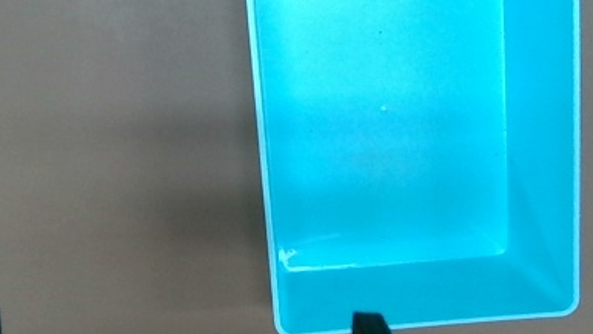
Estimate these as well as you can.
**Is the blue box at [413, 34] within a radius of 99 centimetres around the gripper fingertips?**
Yep

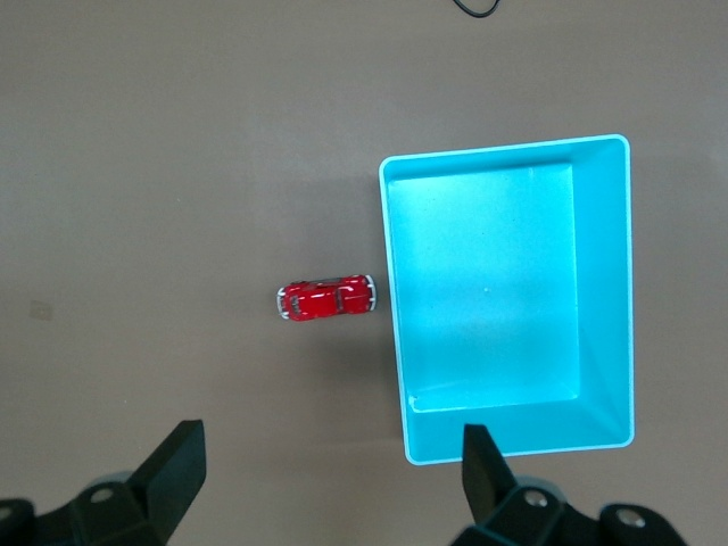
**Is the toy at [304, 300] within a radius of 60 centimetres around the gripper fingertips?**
Yep

